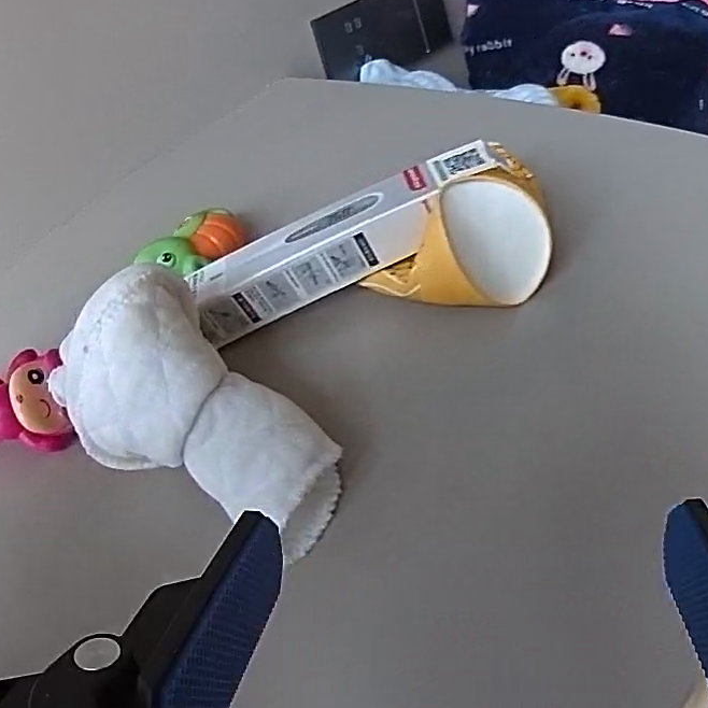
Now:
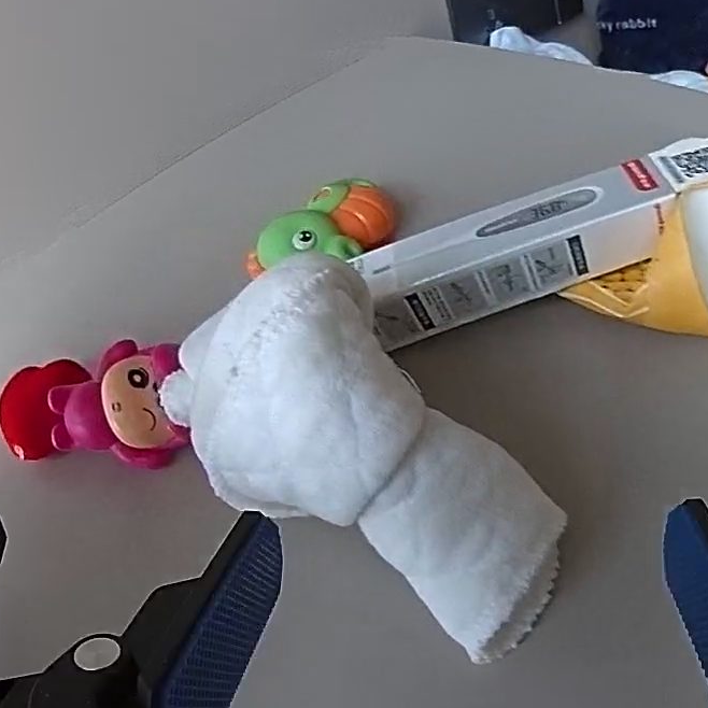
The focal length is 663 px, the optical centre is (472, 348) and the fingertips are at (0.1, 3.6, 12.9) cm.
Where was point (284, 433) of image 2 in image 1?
[119, 391]
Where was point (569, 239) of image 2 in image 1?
[355, 236]
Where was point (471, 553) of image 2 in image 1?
[258, 476]
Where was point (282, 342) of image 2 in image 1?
[115, 325]
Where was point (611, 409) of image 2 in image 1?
[396, 371]
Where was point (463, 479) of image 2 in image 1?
[249, 419]
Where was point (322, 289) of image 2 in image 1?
[143, 286]
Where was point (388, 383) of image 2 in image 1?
[193, 350]
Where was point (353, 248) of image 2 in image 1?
[202, 263]
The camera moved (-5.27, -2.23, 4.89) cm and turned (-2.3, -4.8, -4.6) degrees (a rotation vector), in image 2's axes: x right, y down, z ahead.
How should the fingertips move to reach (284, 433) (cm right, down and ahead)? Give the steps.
In image 1: (119, 391)
Lens distortion: too large to triangulate
Depth ≈ 14.8 cm
Right of the camera = (x - centre x) * depth / focal length = (284 - 472) * 14.8 / 663 = -4.2 cm
Down from the camera = (y - centre y) * depth / focal length = (433 - 348) * 14.8 / 663 = 1.9 cm
Offset = (right, down, depth) - fingertips = (-4.2, 1.9, 14.8) - (0.1, 3.6, 12.9) = (-4.3, -1.7, 1.9) cm
Is that point where the fingertips would close? no
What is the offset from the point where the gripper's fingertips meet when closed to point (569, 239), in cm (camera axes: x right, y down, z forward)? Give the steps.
In image 1: (355, 236)
Lens distortion: small
With the camera's turn undone = (355, 236) rotated by (2.3, 4.8, 4.6) degrees = (421, 203)
Shift in x = 421 - 569 = -148 px
Pixels from centre = 421 - 472 = -51 px
Depth = (focal length * move right - pixels from centre * move ahead) / shift = (663 * (-5.27) - (-51) * 4.89) / (-148) = (-3494.01 - (-249.39)) / (-148) = -3244.62 / (-148) = 21.9 cm
Right of the camera = (x - centre x) * depth / focal length = (569 - 472) * 21.9 / 663 = 3.2 cm
Down from the camera = (y - centre y) * depth / focal length = (239 - 348) * 21.9 / 663 = -3.6 cm
Offset = (right, down, depth) - fingertips = (3.2, -3.6, 21.9) - (0.1, 3.6, 12.9) = (3.1, -7.2, 9.0) cm
Is that point where the fingertips would close? no
